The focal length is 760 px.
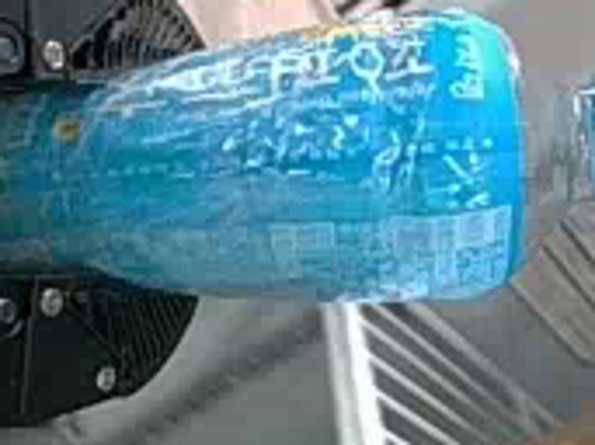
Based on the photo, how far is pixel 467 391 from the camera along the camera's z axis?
1.175 ft

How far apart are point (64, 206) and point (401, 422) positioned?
17.8cm

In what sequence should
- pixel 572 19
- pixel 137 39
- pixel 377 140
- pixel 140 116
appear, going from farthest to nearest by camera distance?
1. pixel 572 19
2. pixel 137 39
3. pixel 140 116
4. pixel 377 140

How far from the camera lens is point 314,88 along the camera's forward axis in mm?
125

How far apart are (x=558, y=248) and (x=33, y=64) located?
0.28 metres

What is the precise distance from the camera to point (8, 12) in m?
0.13

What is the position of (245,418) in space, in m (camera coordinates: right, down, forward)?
(-0.025, 0.104, 0.419)

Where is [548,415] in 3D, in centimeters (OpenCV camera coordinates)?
(14.9, 11.6, 43.8)

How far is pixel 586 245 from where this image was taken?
1.170 feet

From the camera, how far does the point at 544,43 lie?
280mm

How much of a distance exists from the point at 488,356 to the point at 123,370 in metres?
0.29

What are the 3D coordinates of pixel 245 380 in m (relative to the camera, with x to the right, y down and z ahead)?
(-0.024, 0.079, 0.398)

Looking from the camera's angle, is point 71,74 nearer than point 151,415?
Yes

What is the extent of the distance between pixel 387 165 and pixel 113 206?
5.2 centimetres

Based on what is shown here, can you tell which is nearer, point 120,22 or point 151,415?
point 120,22

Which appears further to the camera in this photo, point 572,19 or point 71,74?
point 572,19

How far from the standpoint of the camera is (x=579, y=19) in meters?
0.27

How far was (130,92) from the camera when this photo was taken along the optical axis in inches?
5.58

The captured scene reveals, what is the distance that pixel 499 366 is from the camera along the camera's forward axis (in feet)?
1.35

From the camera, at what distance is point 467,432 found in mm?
331

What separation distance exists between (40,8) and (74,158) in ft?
0.09

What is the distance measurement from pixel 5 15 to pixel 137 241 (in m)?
0.04

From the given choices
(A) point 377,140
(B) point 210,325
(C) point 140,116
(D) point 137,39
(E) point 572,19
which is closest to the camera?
(A) point 377,140
